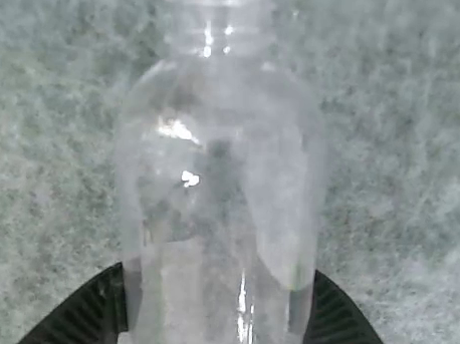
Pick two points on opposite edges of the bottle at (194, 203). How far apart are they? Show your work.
Real size ≈ 5.1 cm
Opposite edges: (121, 203), (320, 203)
Apparent size = 320 − 121 = 199 px
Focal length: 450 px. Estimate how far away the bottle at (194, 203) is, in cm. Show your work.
Depth = focal length × real size ÷ apparent size = 450 × 5.1 ÷ 199 = 11.5 cm
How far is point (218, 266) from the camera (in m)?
0.118
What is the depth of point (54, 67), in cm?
10.6
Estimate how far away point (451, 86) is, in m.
0.110
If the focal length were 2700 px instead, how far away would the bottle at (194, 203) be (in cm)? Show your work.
Depth = focal length × real size ÷ apparent size = 2700 × 5.1 ÷ 199 = 69.2 cm
